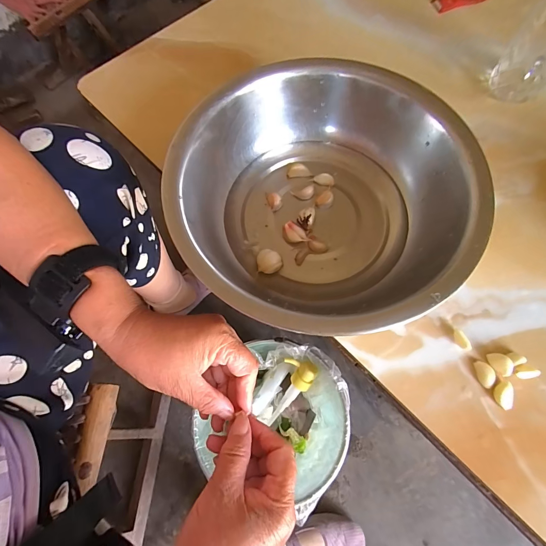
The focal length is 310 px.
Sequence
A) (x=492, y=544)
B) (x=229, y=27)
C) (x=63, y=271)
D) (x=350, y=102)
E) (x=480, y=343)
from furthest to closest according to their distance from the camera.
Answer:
1. (x=492, y=544)
2. (x=229, y=27)
3. (x=350, y=102)
4. (x=480, y=343)
5. (x=63, y=271)

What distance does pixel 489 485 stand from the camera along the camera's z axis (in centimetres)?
27.0

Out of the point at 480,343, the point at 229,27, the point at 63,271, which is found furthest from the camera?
the point at 229,27

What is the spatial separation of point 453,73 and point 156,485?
0.837 m

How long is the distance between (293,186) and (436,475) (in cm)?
61.9

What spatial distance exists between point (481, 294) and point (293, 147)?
26.7cm

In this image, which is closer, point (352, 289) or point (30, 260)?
point (30, 260)

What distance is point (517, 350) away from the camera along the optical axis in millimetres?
305

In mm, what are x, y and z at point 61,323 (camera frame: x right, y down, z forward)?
(-166, 39, 244)

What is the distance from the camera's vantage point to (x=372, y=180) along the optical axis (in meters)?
0.357

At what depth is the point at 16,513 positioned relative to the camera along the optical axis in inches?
9.72

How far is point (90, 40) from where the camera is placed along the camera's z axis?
2.992ft

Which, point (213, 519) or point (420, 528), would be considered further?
point (420, 528)

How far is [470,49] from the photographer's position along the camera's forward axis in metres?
0.443

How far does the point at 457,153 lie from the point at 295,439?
19.29 inches

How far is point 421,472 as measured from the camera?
1.966ft

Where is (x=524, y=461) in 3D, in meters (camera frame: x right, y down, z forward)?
(0.221, 0.166, 0.274)

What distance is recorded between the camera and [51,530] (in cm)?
26.2

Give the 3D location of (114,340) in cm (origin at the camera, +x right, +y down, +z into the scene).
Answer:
(-11.5, 4.9, 22.6)

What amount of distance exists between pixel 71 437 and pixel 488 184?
0.547 m

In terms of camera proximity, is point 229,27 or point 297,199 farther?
point 229,27

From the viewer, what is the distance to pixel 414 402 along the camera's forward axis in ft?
0.961

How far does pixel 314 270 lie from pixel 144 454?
0.519m
